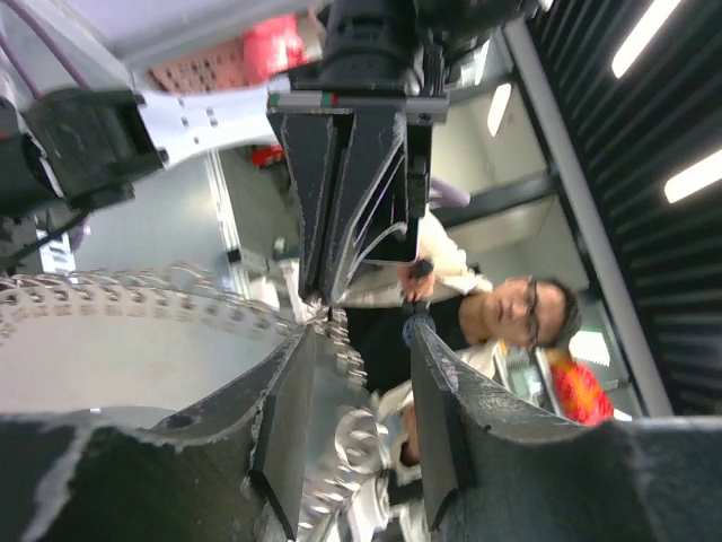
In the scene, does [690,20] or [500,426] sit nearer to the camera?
[500,426]

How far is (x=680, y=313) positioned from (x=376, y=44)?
11.104ft

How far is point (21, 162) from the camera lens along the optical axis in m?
0.330

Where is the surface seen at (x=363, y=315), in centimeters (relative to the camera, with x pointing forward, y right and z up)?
(122.6, -1.2, -12.6)

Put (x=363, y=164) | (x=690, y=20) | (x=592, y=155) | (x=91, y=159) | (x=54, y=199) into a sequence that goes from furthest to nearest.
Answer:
(x=592, y=155)
(x=690, y=20)
(x=54, y=199)
(x=91, y=159)
(x=363, y=164)

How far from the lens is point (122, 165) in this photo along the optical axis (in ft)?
1.080

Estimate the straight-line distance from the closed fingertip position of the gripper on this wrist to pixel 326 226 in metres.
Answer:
0.041

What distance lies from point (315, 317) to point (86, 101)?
278 mm

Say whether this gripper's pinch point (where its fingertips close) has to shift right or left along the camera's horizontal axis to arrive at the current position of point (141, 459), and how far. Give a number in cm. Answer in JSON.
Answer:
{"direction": "left", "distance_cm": 1.8}

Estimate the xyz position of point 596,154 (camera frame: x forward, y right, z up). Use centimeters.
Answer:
(327.4, 171.1, 86.9)

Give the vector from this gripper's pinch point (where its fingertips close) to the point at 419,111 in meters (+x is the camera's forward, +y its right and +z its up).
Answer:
(0.035, 0.024, 0.086)

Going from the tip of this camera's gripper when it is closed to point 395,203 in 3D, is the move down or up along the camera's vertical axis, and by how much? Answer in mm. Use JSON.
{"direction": "up", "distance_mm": 53}

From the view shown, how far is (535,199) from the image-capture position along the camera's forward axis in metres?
3.488

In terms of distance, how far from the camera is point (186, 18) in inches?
24.77

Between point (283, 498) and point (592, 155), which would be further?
point (592, 155)

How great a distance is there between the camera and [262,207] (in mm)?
3182

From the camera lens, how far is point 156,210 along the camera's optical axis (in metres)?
0.623

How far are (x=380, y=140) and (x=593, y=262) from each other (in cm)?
356.5

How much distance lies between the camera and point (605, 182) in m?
3.259

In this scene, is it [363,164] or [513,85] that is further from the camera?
[513,85]

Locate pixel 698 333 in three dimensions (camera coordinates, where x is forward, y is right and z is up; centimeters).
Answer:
(277.3, 210.9, -40.4)

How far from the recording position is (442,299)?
1.173m

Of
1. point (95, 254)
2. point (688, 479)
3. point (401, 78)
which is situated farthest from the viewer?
point (95, 254)

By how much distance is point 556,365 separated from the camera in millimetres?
2945

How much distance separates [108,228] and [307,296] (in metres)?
0.454

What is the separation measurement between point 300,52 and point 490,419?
2.799 feet

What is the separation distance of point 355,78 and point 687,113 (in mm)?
2945
